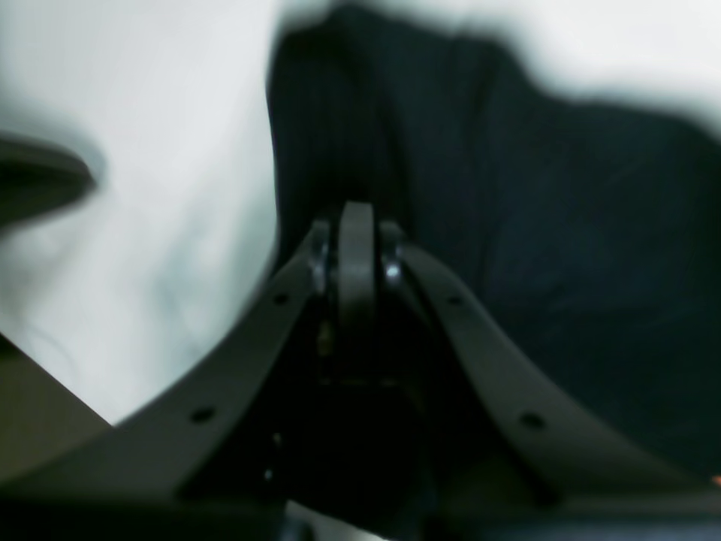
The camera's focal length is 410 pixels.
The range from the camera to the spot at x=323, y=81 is 175mm.
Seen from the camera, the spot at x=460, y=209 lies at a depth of 163mm.
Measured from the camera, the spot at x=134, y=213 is 215mm away.
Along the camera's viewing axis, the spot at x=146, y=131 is 211mm out.
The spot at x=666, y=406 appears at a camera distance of 152mm.
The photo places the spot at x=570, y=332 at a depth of 159mm.
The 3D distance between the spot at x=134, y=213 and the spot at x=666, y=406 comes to 254mm.
